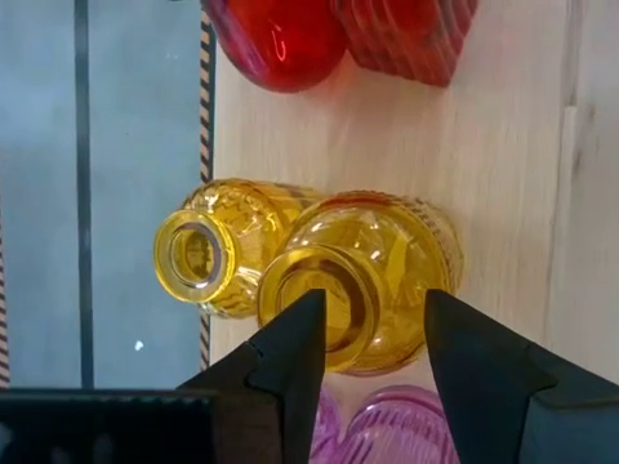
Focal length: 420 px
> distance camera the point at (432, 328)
9.5 cm.
